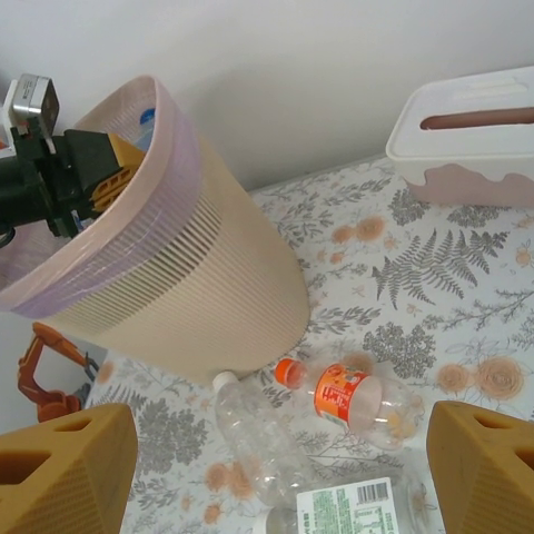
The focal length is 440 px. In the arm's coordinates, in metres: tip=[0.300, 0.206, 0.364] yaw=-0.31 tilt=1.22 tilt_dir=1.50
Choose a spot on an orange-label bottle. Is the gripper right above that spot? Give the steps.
Orange-label bottle: at (338, 383)
Where the gripper would land: below the picture
Error right in the picture ≈ -0.121 m
Error up in the picture ≈ 0.148 m
Picture right, in the arm's axes = (cos(yaw), sin(yaw)) = (cos(-0.31), sin(-0.31)) = (0.952, -0.305)
Picture up, in the arm's axes = (-sin(yaw), cos(yaw)) = (0.305, 0.952)
Move = error right * picture right + error up * picture up = -0.121 * (0.952, -0.305) + 0.148 * (0.305, 0.952) = (-0.070, 0.178) m
Target = tip + move = (0.300, 0.206) + (-0.070, 0.178) = (0.230, 0.384) m
Length of the move = sqrt((-0.070)^2 + 0.178^2) = 0.191 m
Lined up (within 0.02 m)? 0.191 >= 0.02, so no
